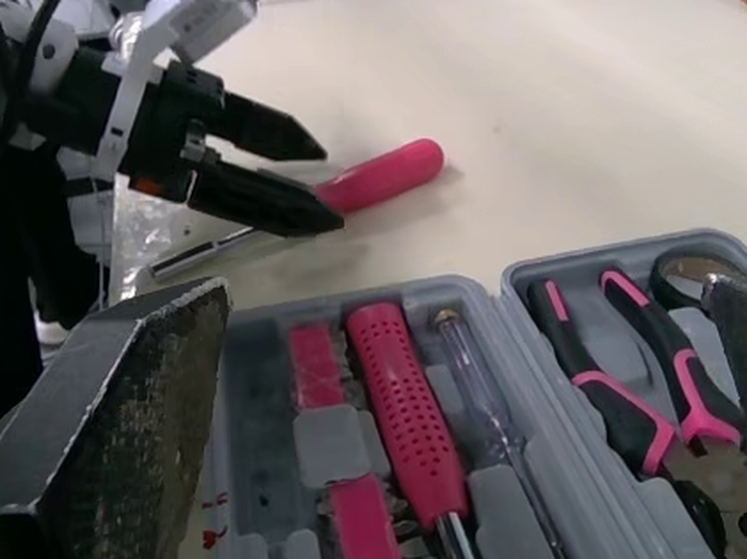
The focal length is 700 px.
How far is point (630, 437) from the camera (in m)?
0.232
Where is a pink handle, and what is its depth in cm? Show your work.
Pixel: (414, 430)
Edge pixels: (378, 425), (437, 404)
Apparent size = √((437 − 378)² + (425 − 404)²) = 63 px
Physical size ≈ 2.2 cm
Depth = focal length × physical size / apparent size = 700 × 2.2 / 63 = 24.4 cm
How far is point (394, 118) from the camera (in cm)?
46.3
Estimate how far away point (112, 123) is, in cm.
29.9
